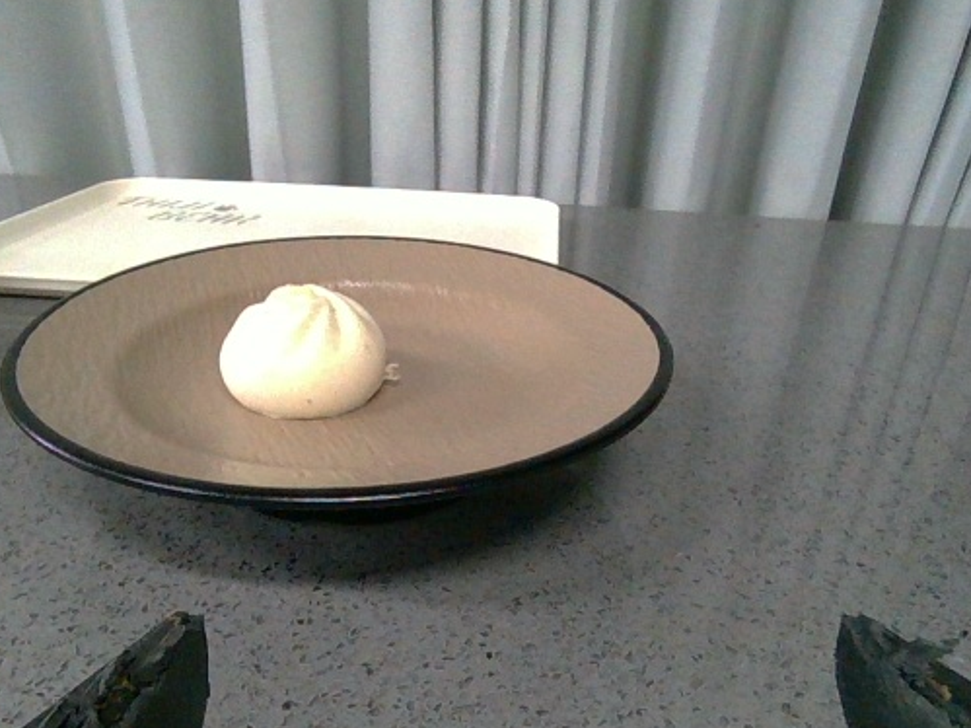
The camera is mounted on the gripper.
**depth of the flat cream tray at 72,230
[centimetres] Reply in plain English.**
The flat cream tray at 72,230 sits 57.9 cm from the camera.

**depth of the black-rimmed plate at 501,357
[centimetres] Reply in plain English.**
The black-rimmed plate at 501,357 sits 30.9 cm from the camera.

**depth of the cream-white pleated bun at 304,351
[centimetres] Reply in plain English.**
The cream-white pleated bun at 304,351 sits 25.1 cm from the camera.

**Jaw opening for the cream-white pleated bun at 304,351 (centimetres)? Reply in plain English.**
Side to side, the width of the cream-white pleated bun at 304,351 is about 5.6 cm.

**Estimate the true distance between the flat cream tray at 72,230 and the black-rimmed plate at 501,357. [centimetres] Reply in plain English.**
Taking depth into account, the flat cream tray at 72,230 and the black-rimmed plate at 501,357 are 42.6 cm apart.

